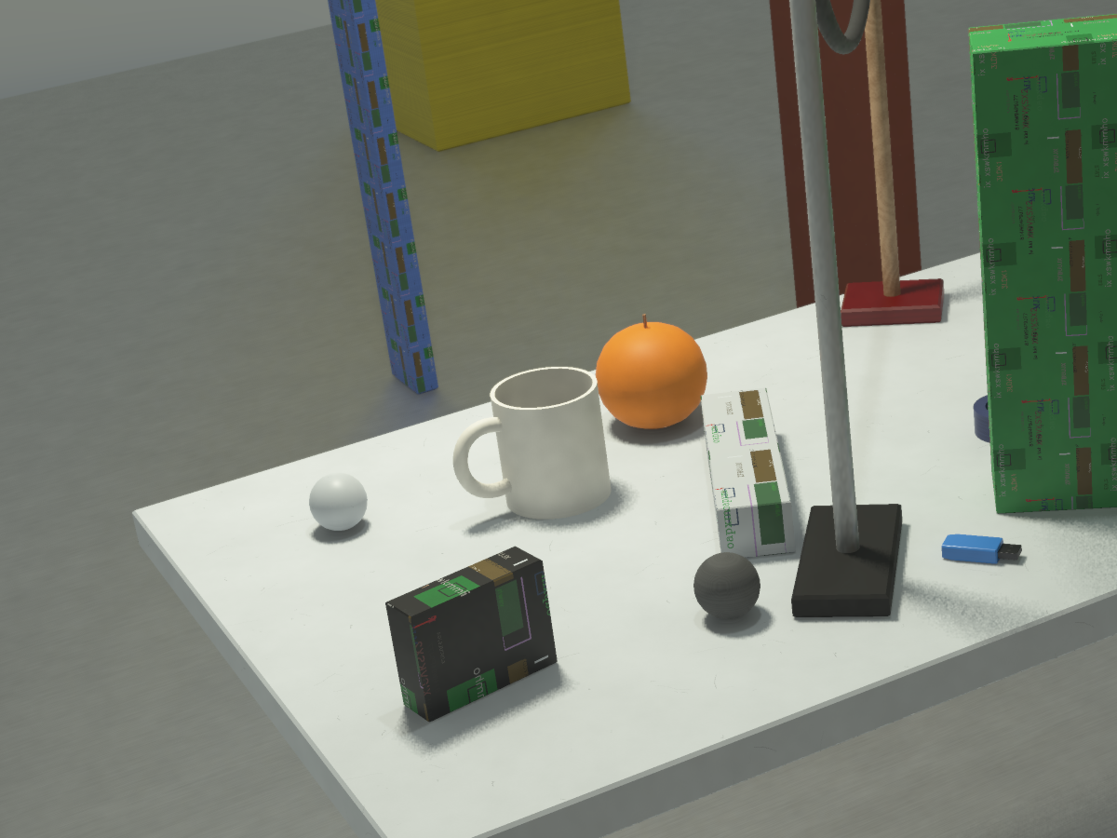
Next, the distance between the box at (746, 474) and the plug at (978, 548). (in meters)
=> 0.16 metres
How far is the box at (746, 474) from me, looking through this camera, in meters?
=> 1.35 metres
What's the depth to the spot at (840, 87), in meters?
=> 2.79 metres
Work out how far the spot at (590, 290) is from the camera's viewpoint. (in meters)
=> 3.61 metres
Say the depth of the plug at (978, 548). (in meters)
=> 1.28 metres
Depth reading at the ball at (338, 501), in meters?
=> 1.42 metres
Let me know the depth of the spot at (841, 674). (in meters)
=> 1.18 metres
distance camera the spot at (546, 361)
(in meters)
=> 3.33 metres
